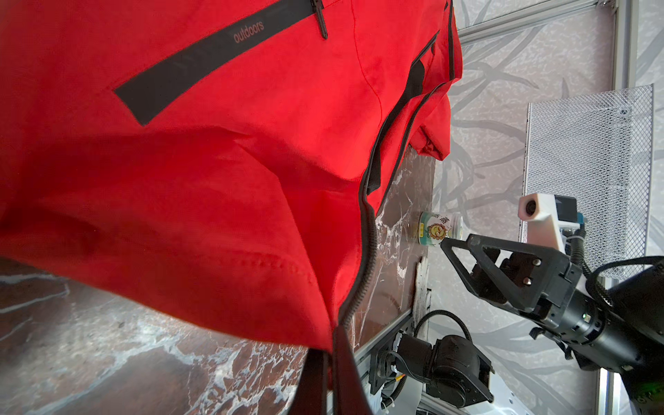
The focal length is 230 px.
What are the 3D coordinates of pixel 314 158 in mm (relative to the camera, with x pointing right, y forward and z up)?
(-14, 197, 38)

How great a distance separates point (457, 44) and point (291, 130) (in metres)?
0.456

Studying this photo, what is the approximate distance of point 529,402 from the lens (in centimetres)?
57.5

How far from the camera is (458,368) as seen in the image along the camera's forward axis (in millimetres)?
352

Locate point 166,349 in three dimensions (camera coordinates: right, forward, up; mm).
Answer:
(-99, 140, -80)

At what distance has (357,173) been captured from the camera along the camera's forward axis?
0.814 ft

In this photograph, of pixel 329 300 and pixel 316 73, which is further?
pixel 316 73

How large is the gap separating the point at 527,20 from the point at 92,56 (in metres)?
0.911

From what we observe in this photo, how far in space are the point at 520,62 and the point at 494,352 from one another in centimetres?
74.0

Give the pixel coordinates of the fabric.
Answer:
[180, 160]

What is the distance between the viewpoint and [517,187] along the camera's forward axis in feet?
2.046

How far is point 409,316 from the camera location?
1.752 feet

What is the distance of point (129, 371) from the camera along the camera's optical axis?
126mm

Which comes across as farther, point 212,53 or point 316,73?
point 316,73

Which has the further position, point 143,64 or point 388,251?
point 388,251

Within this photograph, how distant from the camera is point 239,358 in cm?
18.1

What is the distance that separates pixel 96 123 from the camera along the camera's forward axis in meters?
0.098

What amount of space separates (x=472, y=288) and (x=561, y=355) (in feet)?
1.599
